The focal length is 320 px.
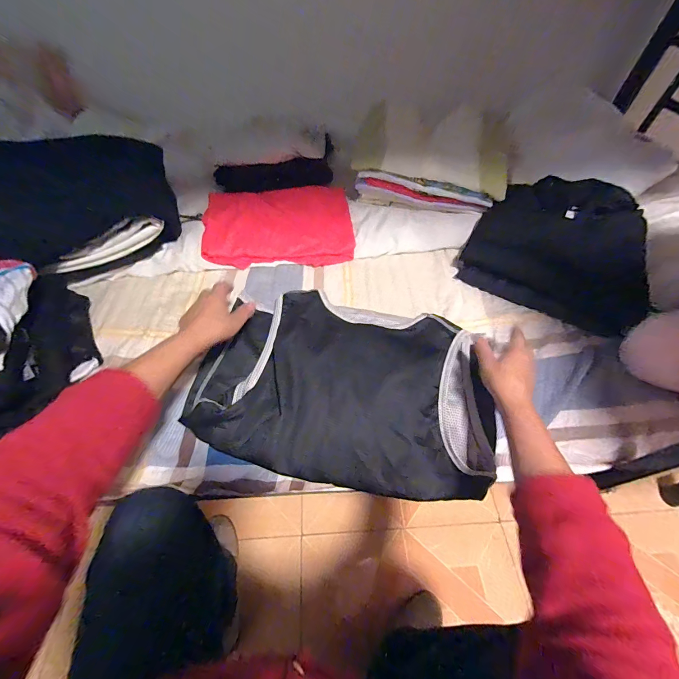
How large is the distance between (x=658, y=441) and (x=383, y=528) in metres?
0.58

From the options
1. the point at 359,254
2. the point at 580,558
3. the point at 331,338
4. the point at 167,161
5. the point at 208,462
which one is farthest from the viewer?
the point at 167,161

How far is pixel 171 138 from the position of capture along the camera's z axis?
0.75 m

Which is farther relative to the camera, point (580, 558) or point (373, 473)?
point (373, 473)

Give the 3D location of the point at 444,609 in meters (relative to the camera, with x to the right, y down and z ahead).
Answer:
(0.228, 0.584, 0.690)

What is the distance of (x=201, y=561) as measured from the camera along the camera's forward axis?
1.503 ft

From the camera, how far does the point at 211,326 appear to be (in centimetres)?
40.9

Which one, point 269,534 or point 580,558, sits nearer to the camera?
point 580,558

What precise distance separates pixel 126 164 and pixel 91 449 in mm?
558

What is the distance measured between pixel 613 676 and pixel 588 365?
41.6 cm

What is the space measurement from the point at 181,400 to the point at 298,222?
1.453 feet

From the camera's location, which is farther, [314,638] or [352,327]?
[314,638]

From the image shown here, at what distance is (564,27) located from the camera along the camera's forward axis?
0.87 meters

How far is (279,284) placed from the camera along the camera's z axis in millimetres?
618

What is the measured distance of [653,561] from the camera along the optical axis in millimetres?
752

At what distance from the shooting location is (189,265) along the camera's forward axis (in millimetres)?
617

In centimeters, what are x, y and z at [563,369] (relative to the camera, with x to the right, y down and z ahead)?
(36.0, 4.7, 51.3)

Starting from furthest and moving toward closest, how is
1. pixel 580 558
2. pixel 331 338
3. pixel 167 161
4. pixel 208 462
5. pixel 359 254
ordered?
pixel 167 161
pixel 359 254
pixel 331 338
pixel 208 462
pixel 580 558

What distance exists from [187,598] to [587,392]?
65.2 centimetres

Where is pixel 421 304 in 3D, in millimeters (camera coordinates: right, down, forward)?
(154, -66, 597)

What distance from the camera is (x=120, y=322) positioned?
1.772 ft

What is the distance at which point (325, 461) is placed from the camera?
441mm

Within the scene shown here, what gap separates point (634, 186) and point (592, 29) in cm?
54.2
